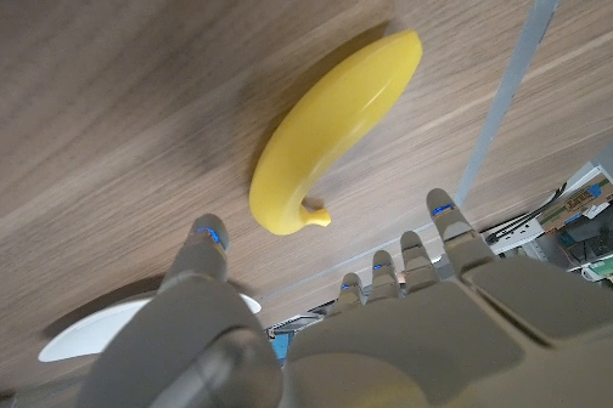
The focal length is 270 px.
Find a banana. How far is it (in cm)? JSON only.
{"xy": [336, 135], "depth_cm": 15.0}
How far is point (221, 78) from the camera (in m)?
0.129
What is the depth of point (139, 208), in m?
0.185
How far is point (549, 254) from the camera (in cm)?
191.1
